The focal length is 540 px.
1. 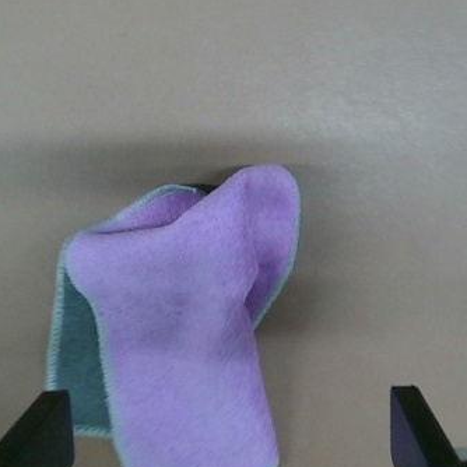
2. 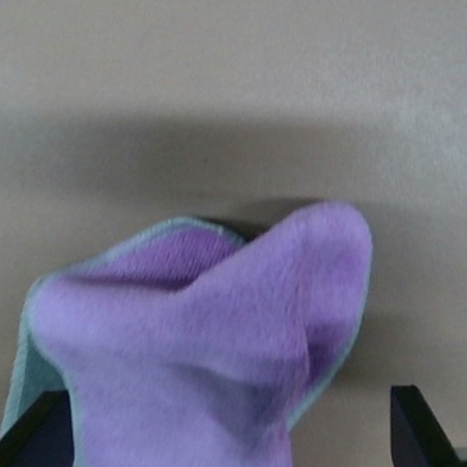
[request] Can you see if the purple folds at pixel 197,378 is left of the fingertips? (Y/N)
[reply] Y
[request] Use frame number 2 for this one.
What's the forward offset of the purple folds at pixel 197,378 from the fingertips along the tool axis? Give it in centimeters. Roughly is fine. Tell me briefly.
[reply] About 3 cm along the axis.
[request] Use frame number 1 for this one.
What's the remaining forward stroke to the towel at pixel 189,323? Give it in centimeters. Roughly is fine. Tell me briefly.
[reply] Approximately 13 cm.
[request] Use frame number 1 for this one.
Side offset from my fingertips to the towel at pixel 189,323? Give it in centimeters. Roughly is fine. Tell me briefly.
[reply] For the towel at pixel 189,323: 3 cm left.
